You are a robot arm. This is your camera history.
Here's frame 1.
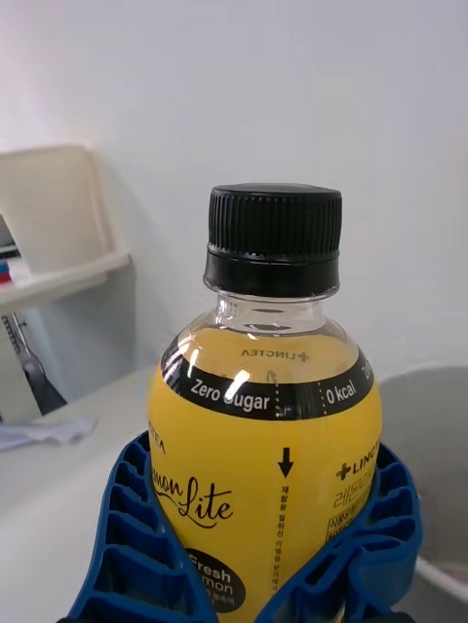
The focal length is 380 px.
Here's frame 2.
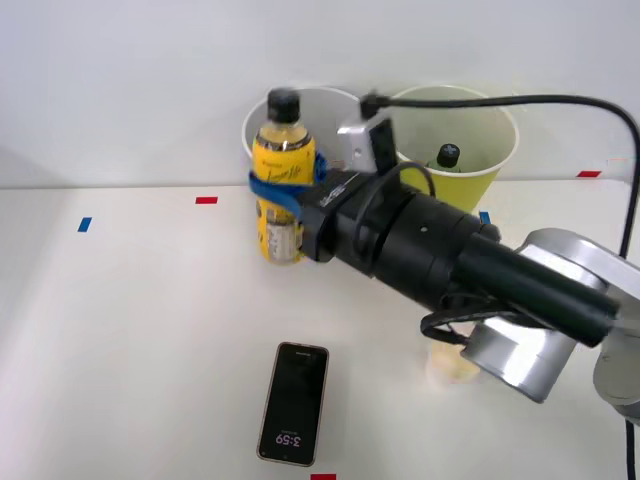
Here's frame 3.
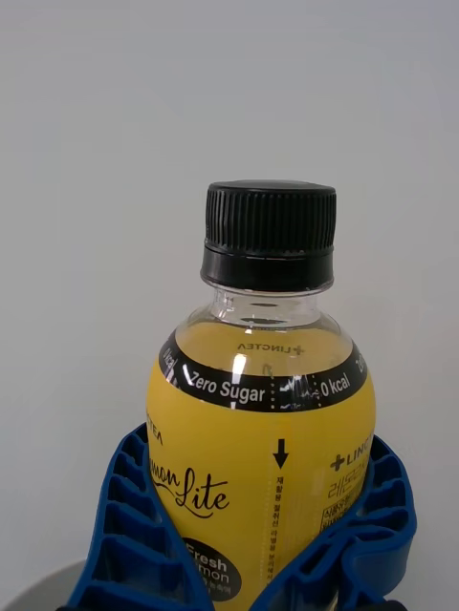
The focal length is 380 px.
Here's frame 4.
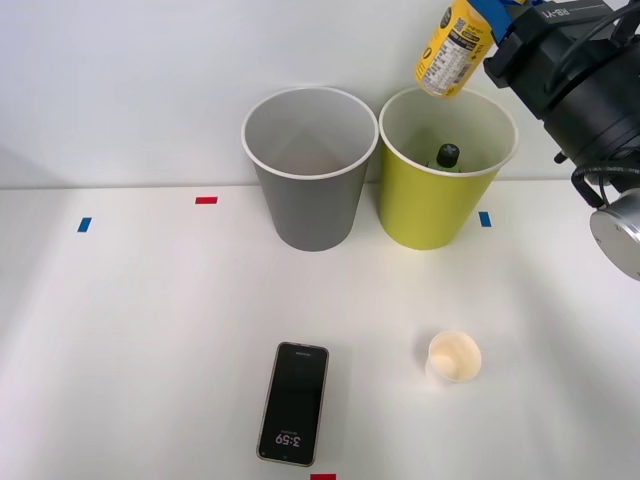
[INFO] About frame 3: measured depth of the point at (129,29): 0.30 m
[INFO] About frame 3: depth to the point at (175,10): 0.30 m
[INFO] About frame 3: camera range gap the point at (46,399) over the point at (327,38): 0.06 m
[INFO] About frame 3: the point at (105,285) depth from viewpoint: 0.32 m
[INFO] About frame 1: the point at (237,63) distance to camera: 0.42 m
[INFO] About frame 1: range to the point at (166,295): 0.69 m
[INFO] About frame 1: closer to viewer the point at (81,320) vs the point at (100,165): the point at (100,165)
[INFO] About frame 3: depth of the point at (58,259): 0.32 m
